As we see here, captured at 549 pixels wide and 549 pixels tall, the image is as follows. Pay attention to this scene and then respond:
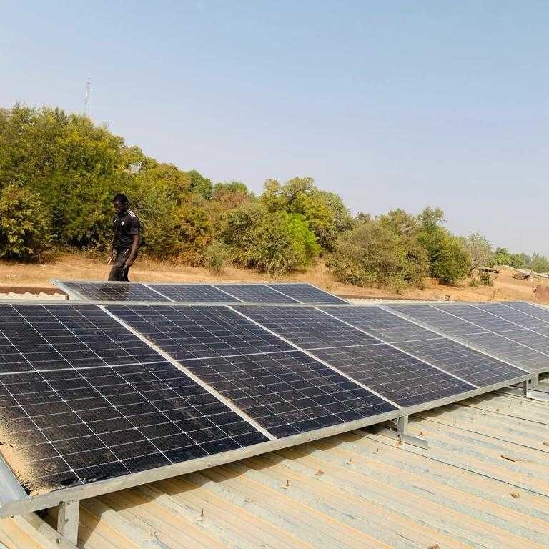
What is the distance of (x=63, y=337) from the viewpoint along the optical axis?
540 cm

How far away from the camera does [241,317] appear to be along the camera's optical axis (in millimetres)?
8117

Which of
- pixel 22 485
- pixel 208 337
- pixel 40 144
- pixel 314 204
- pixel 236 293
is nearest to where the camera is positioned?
pixel 22 485

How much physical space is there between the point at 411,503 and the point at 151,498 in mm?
2431

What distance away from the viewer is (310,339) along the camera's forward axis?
25.6ft

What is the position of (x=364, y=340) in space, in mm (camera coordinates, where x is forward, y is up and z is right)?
(8477, -1137, 1555)

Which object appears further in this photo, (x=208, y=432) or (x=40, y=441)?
(x=208, y=432)

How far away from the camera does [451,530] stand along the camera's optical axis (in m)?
4.29

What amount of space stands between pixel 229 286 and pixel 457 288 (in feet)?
151

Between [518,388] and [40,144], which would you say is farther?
[40,144]

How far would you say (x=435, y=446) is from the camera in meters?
6.17

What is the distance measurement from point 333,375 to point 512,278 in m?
79.4

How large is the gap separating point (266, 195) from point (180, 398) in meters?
54.1

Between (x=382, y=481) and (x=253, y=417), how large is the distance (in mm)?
1532

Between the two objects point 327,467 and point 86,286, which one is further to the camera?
point 86,286

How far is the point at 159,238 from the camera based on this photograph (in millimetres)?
39156

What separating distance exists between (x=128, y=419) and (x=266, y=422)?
135 cm

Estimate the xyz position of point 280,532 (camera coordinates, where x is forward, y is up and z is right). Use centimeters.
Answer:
(394, -206, 5)

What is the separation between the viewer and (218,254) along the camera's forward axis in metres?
39.0

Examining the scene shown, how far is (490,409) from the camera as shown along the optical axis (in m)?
8.05

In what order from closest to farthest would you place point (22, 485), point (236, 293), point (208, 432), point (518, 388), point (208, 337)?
point (22, 485) → point (208, 432) → point (208, 337) → point (518, 388) → point (236, 293)

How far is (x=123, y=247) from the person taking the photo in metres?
11.9

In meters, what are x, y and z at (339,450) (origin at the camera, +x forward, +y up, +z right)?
(5.67, -2.03, 0.74)
